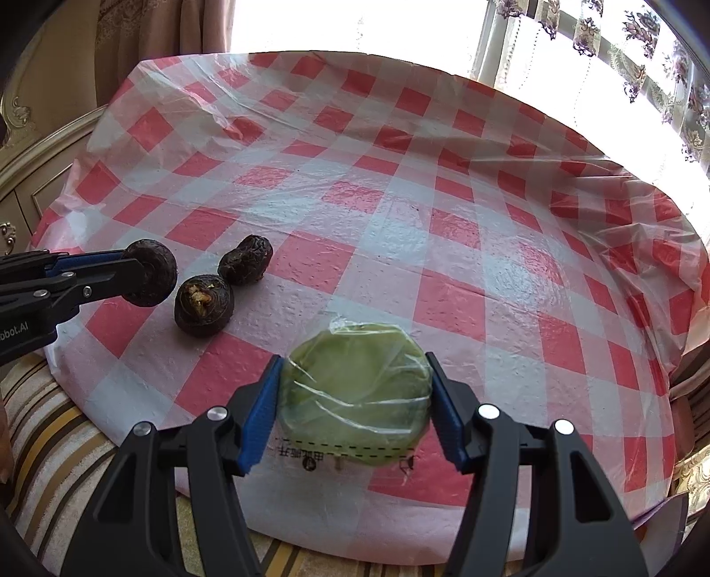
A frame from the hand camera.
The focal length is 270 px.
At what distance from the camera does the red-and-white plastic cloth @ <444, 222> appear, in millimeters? 272
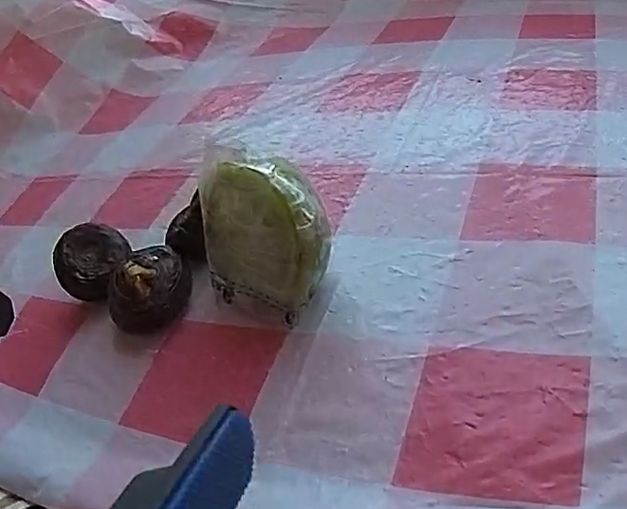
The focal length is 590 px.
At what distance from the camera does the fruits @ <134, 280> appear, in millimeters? 241
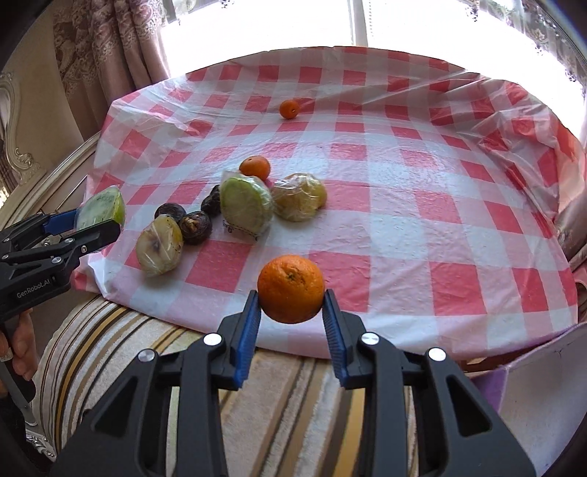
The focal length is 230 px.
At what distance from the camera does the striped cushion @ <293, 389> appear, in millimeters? 125
